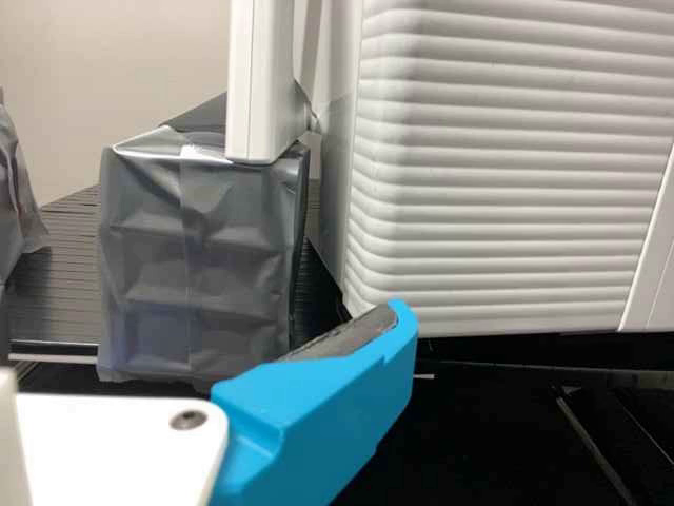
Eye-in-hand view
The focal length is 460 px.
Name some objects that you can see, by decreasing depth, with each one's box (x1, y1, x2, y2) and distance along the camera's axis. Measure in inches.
gray plastic package: [97, 96, 310, 388], 8.2 in
white ribbed plastic box: [322, 0, 674, 336], 7.2 in

